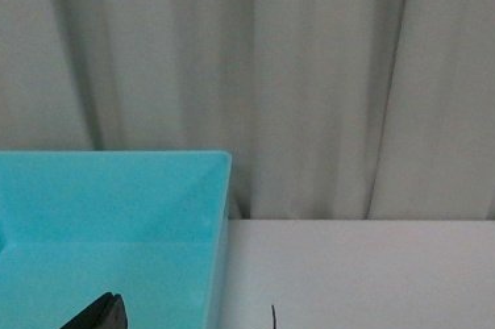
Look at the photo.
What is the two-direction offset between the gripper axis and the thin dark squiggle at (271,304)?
left by 17 millimeters, down by 247 millimeters

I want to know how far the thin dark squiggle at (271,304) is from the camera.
~456 millimeters

